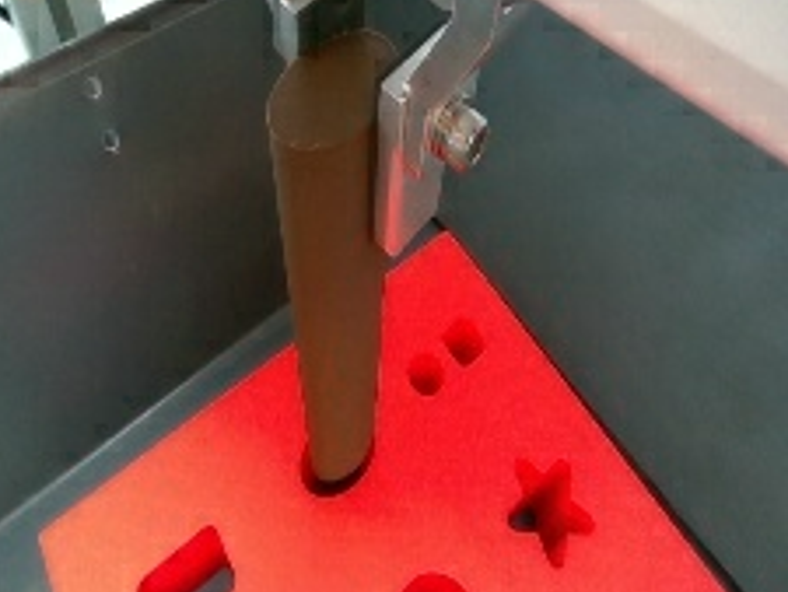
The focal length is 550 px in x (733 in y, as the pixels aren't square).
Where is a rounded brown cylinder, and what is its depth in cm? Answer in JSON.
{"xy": [323, 110], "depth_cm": 12.7}
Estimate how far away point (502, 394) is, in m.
0.263
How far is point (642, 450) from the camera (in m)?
0.293
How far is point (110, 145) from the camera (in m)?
0.243
